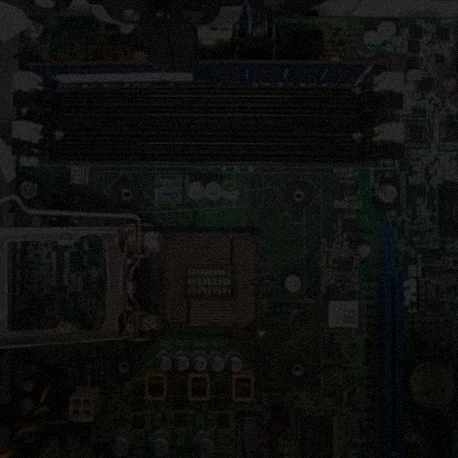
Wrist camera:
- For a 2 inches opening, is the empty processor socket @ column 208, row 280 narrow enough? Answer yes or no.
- Yes.
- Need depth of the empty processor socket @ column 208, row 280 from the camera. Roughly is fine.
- 9 inches.
